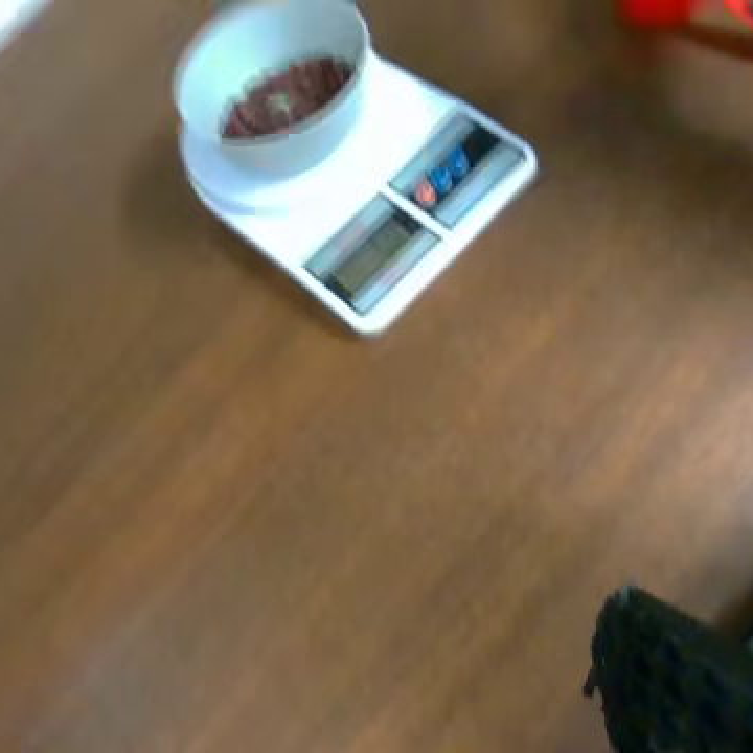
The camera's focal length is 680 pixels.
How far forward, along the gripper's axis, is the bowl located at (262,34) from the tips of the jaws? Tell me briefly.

Around 16.8 in to go.

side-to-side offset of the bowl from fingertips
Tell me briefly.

Looks like 0.7 in left.

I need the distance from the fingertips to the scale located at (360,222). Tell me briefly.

About 13.6 in straight-line.

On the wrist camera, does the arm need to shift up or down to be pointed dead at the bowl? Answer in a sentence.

It has to go up to point at the bowl.

